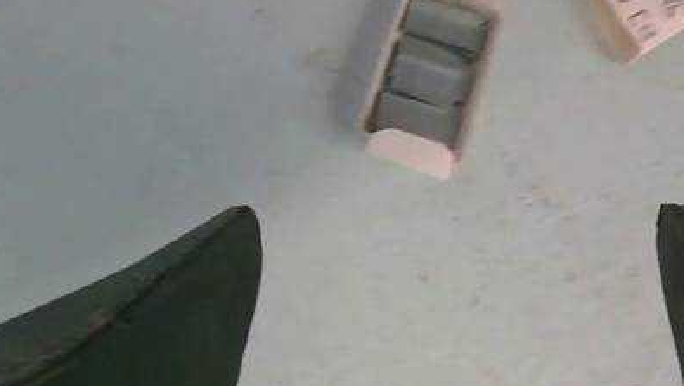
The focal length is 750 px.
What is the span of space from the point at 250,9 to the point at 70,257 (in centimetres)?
9.2

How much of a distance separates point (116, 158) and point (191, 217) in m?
0.028

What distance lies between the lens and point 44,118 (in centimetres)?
23.4

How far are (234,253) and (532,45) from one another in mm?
160

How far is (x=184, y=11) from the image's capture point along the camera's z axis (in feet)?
0.790

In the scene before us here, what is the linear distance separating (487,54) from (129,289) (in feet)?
0.559

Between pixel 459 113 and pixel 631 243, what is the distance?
3.18 inches

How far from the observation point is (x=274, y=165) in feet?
0.798

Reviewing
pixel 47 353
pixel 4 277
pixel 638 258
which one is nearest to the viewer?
pixel 47 353

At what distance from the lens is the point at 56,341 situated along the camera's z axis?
0.297 ft

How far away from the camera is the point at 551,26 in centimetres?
25.9

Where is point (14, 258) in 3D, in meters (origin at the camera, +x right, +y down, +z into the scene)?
(-0.092, 0.018, 0.232)

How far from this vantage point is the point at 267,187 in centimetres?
24.3

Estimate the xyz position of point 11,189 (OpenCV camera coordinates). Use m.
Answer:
(-0.093, -0.002, 0.232)

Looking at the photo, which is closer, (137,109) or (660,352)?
(137,109)

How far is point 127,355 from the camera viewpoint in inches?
3.88

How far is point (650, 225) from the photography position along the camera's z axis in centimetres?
26.2

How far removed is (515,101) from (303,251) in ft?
0.292

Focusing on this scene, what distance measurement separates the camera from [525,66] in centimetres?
25.7

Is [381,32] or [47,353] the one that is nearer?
[47,353]

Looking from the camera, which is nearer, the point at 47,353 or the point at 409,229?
the point at 47,353

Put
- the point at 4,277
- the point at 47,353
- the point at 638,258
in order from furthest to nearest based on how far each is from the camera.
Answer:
the point at 638,258 → the point at 4,277 → the point at 47,353

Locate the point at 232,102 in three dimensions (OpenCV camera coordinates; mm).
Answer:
(-33, -29, 242)
